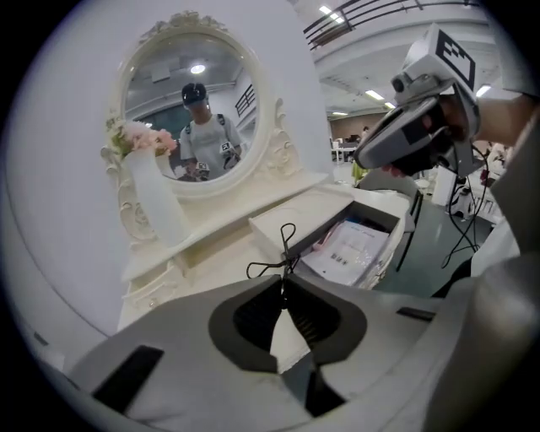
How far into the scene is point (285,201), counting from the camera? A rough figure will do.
39 cm
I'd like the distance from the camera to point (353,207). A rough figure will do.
30 cm
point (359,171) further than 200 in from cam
nope
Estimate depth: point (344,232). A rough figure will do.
26 cm
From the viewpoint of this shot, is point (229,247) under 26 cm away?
nope
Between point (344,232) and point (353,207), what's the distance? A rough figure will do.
8 cm
